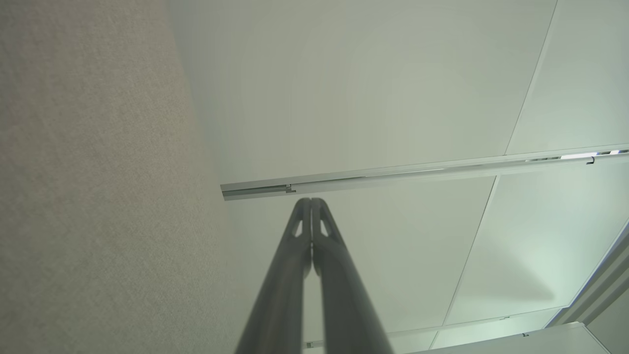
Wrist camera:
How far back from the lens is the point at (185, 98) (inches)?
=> It's roughly 12.8 in from the lens.
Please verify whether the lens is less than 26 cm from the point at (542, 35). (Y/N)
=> N
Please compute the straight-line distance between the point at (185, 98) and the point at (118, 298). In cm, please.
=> Around 25.8 cm, point to point.
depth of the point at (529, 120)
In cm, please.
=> Estimated at 77.0 cm.
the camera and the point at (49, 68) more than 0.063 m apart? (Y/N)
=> Y
